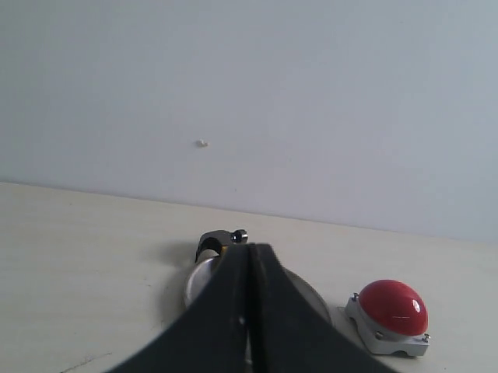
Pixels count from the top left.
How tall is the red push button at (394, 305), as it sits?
7.5 cm.

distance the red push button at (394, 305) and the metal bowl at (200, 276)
25.6 cm.

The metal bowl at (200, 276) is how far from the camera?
52.0 cm.

